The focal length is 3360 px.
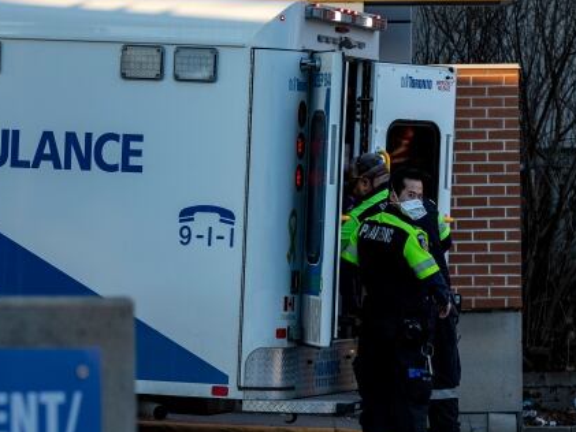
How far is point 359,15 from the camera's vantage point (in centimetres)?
1999

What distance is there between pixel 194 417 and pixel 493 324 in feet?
7.55

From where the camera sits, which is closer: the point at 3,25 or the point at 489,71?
the point at 3,25

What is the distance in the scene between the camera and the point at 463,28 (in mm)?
29088

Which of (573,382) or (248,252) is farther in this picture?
(573,382)

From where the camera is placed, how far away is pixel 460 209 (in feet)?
79.5

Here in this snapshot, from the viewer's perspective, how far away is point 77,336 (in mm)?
8674

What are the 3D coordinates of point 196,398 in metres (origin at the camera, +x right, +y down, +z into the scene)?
(-0.51, 1.01, 18.56)

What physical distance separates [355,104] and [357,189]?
154 cm

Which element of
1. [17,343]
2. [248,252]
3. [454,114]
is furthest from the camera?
[454,114]

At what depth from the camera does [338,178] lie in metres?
18.8

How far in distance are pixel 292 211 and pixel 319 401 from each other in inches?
43.2

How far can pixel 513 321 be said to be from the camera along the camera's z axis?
24106mm

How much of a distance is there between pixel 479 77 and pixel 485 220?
104 centimetres

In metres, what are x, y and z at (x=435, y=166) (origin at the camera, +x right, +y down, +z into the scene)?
(0.95, -0.32, 21.62)

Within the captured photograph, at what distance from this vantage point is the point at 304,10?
18.9 meters

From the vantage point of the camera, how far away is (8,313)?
860 cm

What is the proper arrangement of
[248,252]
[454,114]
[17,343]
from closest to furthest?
[17,343] < [248,252] < [454,114]

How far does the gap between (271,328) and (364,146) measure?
247 cm

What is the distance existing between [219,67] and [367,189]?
1.19 m

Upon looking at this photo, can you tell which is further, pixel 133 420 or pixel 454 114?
pixel 454 114

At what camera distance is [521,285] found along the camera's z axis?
25795mm

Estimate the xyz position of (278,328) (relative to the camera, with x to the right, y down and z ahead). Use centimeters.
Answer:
(-5, 63, 1872)
